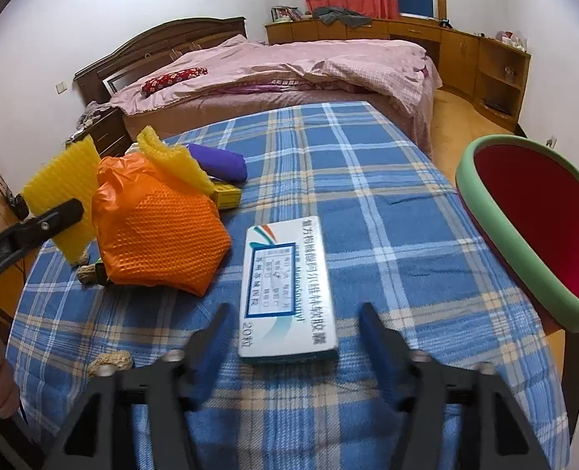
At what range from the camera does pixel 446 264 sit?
0.145 metres

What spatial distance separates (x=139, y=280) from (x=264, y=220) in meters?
0.106

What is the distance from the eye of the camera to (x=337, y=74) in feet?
2.176

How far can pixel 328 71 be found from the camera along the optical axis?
26.58 inches

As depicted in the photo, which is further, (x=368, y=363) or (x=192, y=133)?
(x=192, y=133)

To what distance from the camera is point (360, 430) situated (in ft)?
0.293

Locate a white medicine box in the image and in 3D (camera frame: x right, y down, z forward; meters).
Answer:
[286,286], at (-0.002, 0.028, 0.133)

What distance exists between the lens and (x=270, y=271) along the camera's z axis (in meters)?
0.142

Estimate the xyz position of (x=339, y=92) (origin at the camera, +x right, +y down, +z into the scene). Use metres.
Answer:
(0.160, -0.469, 0.711)

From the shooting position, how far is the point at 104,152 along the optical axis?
1367 mm

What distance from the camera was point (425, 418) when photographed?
4.3 centimetres

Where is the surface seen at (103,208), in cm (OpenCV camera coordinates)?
(-10.9, -1.6, 11.5)

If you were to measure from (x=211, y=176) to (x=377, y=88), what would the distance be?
645mm

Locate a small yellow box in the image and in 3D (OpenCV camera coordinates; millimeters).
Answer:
(227, 195), at (-52, -33, 201)

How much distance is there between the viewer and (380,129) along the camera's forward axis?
287 mm

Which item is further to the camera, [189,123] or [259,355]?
[189,123]

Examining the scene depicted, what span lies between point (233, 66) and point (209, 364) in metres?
1.628

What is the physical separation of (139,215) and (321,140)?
0.725 ft

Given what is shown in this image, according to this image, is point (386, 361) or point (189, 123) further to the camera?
point (189, 123)
